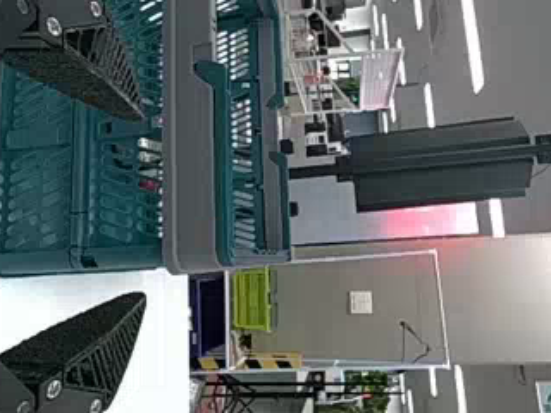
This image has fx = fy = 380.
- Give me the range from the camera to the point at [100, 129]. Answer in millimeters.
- about 340 mm
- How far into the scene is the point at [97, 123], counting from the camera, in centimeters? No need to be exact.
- about 34 cm
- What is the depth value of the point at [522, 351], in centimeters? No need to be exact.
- about 253 cm
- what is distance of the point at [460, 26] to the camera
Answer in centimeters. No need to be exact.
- about 509 cm
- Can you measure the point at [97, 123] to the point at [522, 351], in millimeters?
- about 3086 mm
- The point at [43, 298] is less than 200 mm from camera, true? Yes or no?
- no
